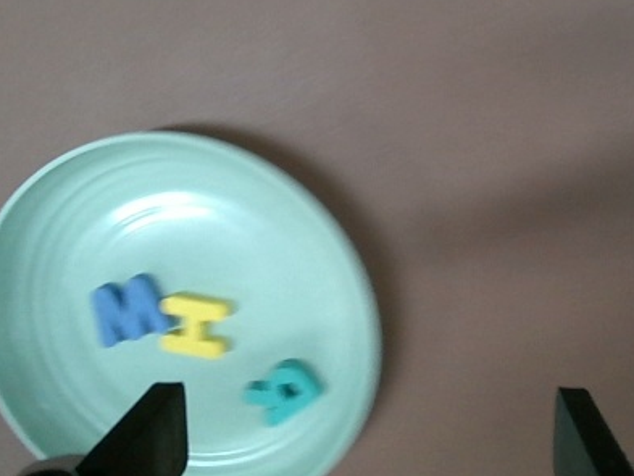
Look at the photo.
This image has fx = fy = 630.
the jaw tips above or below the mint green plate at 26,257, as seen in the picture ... below
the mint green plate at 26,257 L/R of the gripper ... left
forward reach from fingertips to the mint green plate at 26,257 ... 148 mm
